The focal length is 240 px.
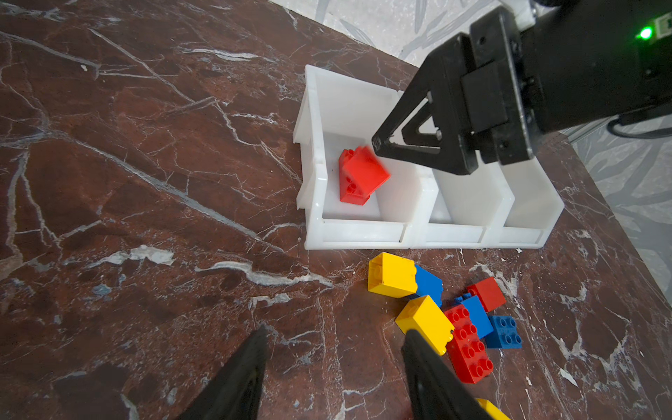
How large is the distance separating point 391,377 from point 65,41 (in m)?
0.472

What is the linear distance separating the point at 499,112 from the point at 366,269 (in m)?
0.189

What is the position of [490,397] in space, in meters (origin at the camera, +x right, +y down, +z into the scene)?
(0.165, 0.187, 0.250)

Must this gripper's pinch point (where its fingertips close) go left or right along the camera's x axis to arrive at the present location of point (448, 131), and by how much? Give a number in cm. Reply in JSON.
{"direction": "right", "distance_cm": 6.8}

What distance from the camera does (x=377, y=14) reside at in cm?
49.5

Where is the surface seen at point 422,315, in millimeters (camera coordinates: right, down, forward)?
(84, 97, 228)

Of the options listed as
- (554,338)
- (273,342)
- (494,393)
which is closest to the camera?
(273,342)

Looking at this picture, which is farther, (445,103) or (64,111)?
(64,111)

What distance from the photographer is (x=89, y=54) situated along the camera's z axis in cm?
26.0

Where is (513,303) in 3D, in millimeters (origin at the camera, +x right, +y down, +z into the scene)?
(244, 121, 322)

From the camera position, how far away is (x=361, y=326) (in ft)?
0.769

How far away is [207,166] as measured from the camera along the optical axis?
0.251 metres

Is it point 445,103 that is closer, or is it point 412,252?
point 445,103

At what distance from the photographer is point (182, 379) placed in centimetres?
17.1

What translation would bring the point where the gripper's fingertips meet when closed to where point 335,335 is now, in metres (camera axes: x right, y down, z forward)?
(0.001, 0.060, 0.128)

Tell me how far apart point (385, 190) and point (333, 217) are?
0.246 feet

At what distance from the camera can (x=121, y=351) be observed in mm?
167

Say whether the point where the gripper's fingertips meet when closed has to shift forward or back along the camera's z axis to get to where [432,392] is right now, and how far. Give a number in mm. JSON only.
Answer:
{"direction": "back", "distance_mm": 26}

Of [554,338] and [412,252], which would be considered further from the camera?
[554,338]

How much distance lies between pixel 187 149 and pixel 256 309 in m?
0.173

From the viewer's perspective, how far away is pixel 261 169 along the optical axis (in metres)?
0.273

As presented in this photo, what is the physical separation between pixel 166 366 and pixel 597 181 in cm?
101.5

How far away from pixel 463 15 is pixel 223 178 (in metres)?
0.582

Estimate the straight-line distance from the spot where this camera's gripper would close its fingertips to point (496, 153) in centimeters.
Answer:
13.1

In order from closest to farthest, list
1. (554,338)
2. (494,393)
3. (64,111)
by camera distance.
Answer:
(64,111) < (494,393) < (554,338)

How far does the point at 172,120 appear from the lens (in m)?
0.260

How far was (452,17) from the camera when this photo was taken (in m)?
0.502
